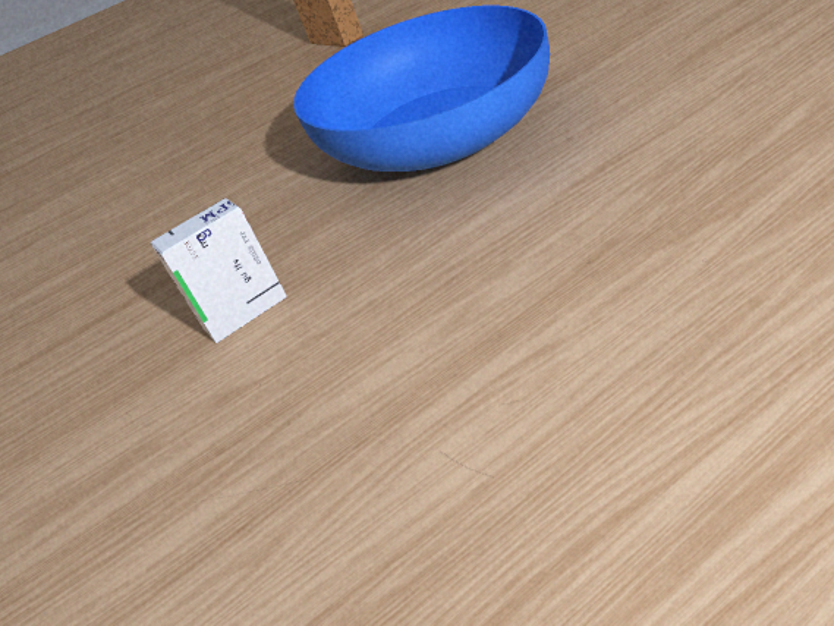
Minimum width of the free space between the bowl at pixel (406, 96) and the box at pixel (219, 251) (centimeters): 7
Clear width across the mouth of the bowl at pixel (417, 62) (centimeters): 13
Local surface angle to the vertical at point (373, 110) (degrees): 56
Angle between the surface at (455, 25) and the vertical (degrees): 8
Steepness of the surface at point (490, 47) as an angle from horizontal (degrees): 56
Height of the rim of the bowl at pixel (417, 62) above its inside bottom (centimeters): 4
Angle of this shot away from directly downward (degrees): 53
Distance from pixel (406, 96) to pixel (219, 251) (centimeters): 19
